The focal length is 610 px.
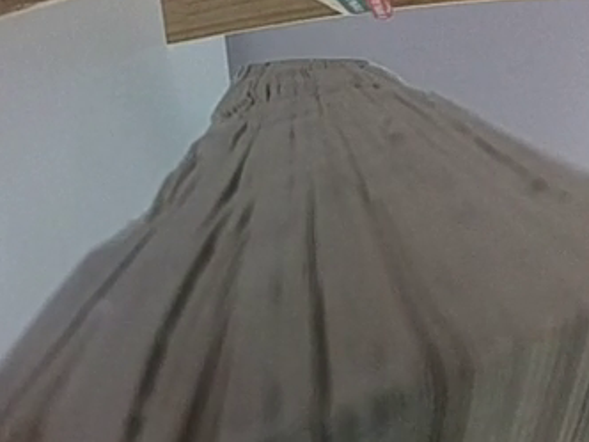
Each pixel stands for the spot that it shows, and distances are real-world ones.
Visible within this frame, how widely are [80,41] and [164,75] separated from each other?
170mm

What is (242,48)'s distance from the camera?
2.912 feet

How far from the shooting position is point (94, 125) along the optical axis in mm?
501

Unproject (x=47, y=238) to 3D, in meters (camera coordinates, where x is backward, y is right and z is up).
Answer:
(-0.421, -0.182, -0.012)

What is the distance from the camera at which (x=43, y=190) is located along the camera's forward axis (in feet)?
1.38

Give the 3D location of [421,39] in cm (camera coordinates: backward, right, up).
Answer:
(-83.8, 18.2, 26.2)

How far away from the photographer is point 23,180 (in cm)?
39.8

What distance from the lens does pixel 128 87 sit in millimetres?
565

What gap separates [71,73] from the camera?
467mm

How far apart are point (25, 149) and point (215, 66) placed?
0.45 meters

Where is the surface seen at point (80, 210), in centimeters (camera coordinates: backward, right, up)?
(-46.8, -17.2, 0.9)

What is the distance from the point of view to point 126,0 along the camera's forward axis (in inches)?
22.17

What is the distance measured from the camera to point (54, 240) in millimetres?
429

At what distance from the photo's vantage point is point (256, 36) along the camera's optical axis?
88.1cm
